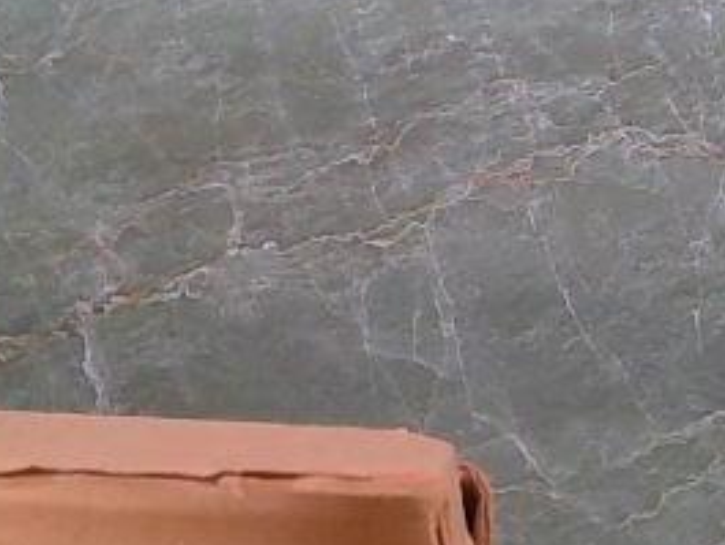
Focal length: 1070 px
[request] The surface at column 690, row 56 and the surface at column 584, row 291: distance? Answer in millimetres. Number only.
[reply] 61
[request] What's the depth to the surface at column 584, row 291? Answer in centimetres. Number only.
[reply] 21.2
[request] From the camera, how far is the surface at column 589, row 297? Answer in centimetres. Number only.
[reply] 21.1
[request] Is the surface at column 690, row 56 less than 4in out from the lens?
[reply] Nope.
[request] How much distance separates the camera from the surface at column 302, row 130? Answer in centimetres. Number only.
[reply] 22.9
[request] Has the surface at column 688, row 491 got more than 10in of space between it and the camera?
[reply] Nope.
